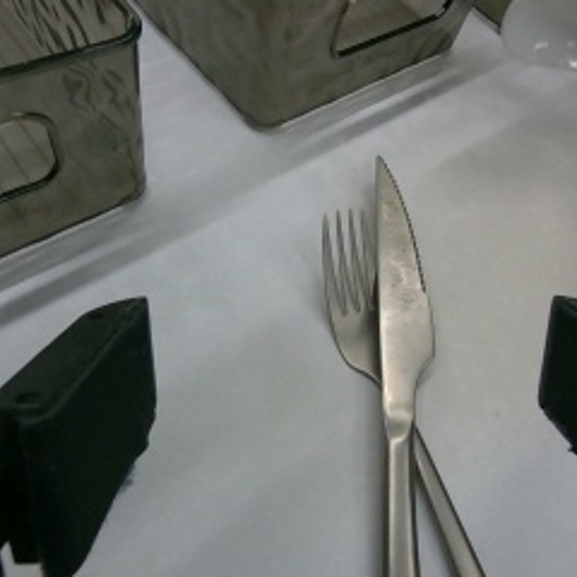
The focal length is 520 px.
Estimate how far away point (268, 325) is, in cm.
19.9
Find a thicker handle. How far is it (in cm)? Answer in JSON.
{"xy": [402, 520], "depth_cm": 16.7}
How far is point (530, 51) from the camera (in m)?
0.251
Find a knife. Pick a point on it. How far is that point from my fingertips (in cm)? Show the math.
Where the fingertips would meet: at (352, 323), depth ≈ 11.4 cm
Knife: at (405, 313), depth ≈ 20.1 cm
Ahead = object depth − fingertip depth = 20.1 − 11.4 = 8.7 cm
Right of the fingertips ≈ 2.8 cm
Down from the fingertips ≈ 0.2 cm
Straight-line distance = √(ahead² + right² + down²) = √(8.7² + 2.8² + 0.2²) = 9.1 cm
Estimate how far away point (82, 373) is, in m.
0.072
